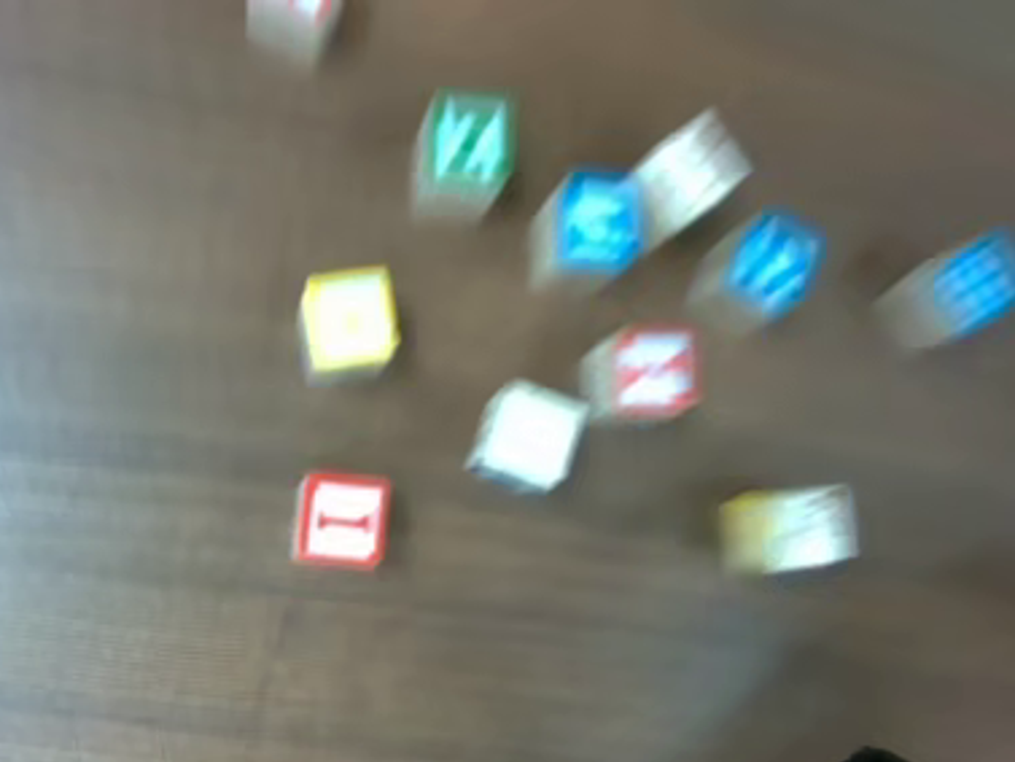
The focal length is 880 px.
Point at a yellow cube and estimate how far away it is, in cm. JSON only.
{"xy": [348, 321], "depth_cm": 31.0}
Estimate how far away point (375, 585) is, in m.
0.34
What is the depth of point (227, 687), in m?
0.32
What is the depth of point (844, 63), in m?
0.38
